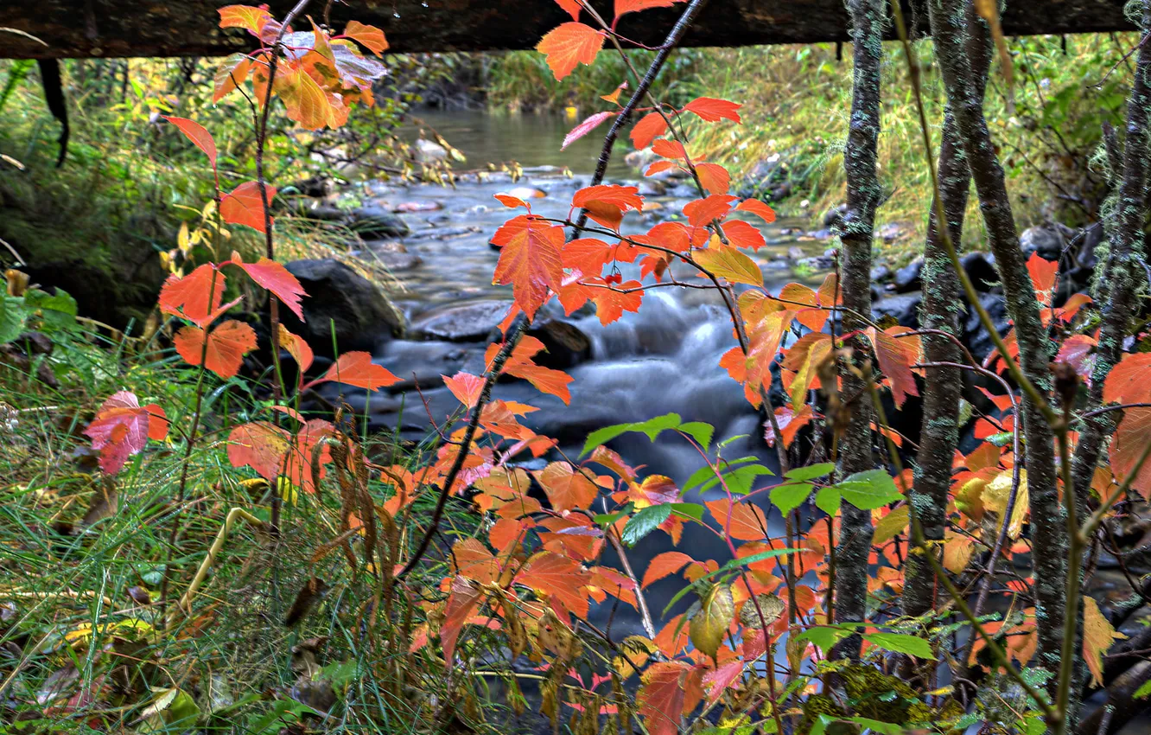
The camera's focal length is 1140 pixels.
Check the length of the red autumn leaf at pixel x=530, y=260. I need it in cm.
8.8
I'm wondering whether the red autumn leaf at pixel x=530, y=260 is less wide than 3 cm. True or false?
false
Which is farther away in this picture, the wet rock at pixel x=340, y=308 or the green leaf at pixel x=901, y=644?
wet rock
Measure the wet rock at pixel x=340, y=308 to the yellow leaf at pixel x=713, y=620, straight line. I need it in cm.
229.6
